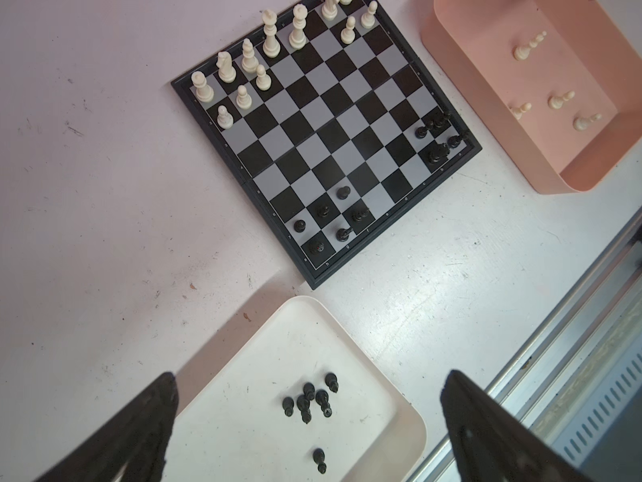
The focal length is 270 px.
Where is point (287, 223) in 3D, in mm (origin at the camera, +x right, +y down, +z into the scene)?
(-35, -17, 278)

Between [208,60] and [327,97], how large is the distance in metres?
0.132

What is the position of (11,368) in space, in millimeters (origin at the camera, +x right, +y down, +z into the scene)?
(-297, 114, 245)

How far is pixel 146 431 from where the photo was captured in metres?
0.079

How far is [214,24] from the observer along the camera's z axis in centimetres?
30.5

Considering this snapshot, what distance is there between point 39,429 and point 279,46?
43.0 centimetres

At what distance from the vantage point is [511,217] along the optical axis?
344mm

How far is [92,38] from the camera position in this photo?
28.2cm

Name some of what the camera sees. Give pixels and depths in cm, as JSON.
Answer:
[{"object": "white tray", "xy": [287, 333], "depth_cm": 28.6}]

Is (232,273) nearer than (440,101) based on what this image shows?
Yes

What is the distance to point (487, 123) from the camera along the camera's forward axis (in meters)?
0.344

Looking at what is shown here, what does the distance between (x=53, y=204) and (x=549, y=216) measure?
56.8 centimetres

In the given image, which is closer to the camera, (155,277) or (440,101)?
(155,277)

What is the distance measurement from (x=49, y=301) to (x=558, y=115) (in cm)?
62.5

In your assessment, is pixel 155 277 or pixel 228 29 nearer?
pixel 155 277

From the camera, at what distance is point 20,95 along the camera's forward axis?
0.266 metres

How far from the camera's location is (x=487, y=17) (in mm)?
360

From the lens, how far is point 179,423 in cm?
26.2
